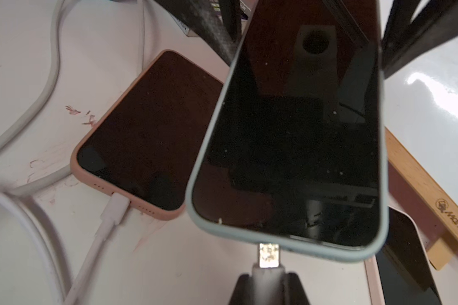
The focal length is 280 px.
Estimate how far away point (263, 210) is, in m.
0.096
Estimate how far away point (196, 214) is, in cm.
9.8
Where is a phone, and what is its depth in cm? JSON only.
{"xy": [287, 182], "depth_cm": 10.1}
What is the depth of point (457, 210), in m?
0.257
